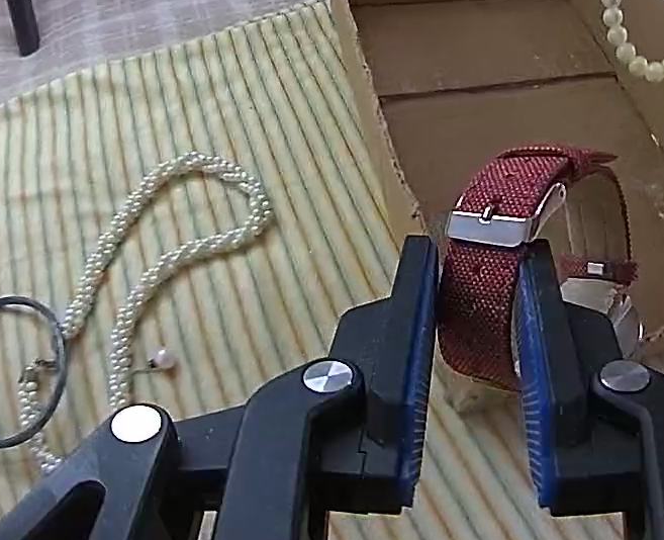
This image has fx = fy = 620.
Length of the straight line joining the surface at (x=640, y=432) and the cardboard box at (x=570, y=66)?
a) 67.4 centimetres
b) 45.4 centimetres
c) 30.6 centimetres
=> c)
If you stretched a string from the surface at (x=569, y=55) straight to the surface at (x=441, y=195), how long would it be?
a) 18.9 centimetres
b) 13.2 centimetres
c) 27.0 centimetres
d) 38.7 centimetres
=> b)
Which one is more distant from the lens: the surface at (x=640, y=432) or the surface at (x=481, y=140)?
a) the surface at (x=481, y=140)
b) the surface at (x=640, y=432)
=> a)
Which one is more in the foreground, the surface at (x=26, y=437) or the surface at (x=114, y=202)?
a) the surface at (x=114, y=202)
b) the surface at (x=26, y=437)
=> b)
I want to know how far the surface at (x=569, y=55) is from the camera.
a) 15.5 centimetres
b) 7.3 centimetres
c) 33.0 centimetres
=> c)
